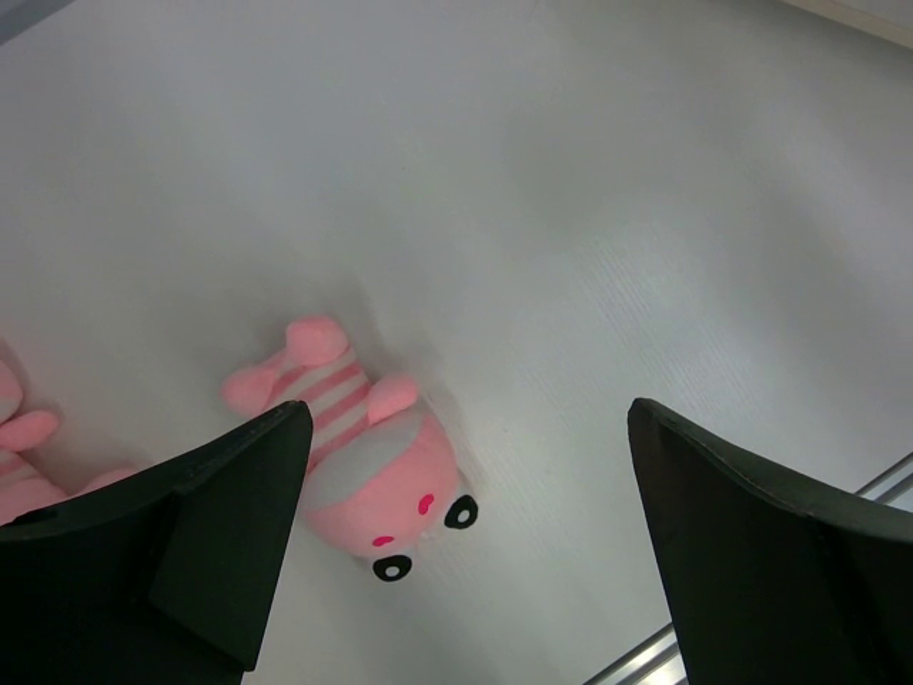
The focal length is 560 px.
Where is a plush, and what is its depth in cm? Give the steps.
Pixel: (385, 481)
Opposite edges: (285, 341), (419, 539)
Span in pixels = √((419 - 285)² + (539 - 341)²) = 239 px
True span ≈ 17.0 cm
Distance = focal length × true span / span in pixels = 560 × 17.0 / 239 = 39.8 cm
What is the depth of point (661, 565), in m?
0.12
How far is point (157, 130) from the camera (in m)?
0.45
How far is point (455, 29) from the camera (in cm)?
45.9
